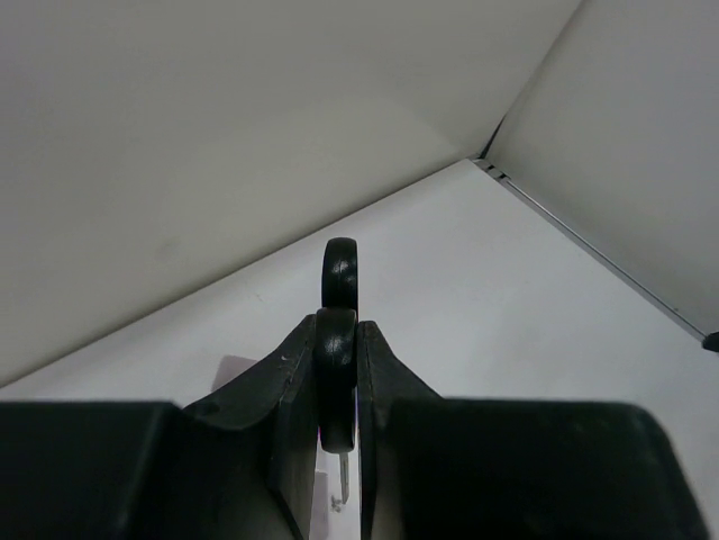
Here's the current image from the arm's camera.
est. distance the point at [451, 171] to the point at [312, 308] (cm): 41.6
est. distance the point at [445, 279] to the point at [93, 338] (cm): 42.7
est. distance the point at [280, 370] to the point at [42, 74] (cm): 23.8
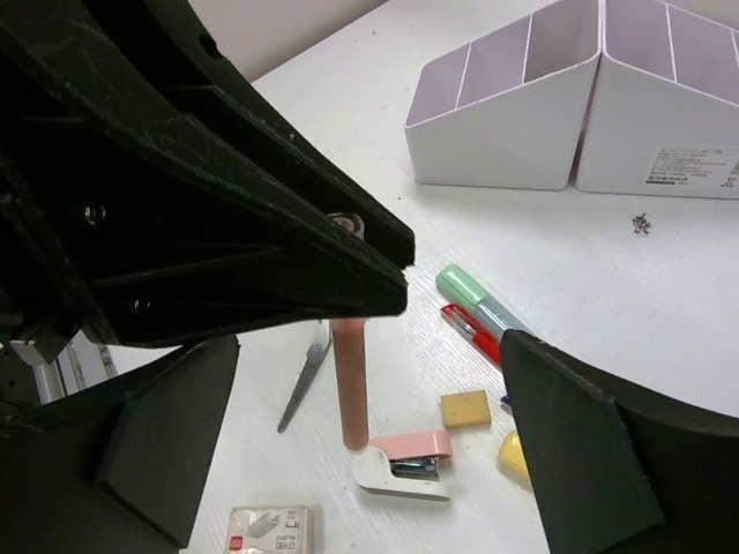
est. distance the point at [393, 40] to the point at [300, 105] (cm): 15.5
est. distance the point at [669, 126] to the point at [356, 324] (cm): 31.6
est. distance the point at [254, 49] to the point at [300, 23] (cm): 7.4
